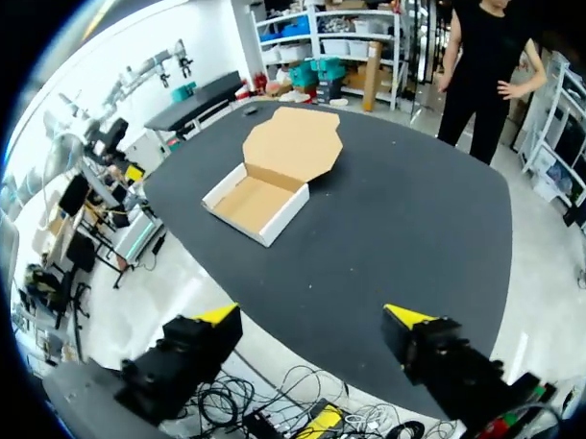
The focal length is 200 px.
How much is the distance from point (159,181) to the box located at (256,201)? 48.6 centimeters
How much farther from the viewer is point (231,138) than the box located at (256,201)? 23.6 centimeters
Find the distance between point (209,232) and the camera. 43.0 centimeters
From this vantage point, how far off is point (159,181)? 64.5 centimeters
